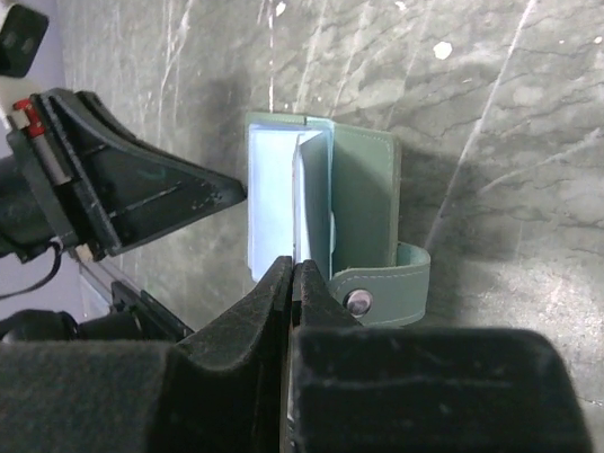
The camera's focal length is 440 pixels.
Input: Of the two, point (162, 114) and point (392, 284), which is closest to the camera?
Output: Point (392, 284).
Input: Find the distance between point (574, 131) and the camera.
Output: The camera is 14.0 centimeters from point (574, 131).
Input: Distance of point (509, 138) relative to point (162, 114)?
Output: Roughly 31.2 centimeters in a straight line.
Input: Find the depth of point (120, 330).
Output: Approximately 46.5 centimeters.
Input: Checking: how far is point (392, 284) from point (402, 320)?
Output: Around 1.7 centimeters.
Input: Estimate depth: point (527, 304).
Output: It's 16.2 centimeters away.
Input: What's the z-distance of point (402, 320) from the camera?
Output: 17.5 centimeters from the camera.
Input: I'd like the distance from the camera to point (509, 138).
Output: Close to 15.7 centimeters.
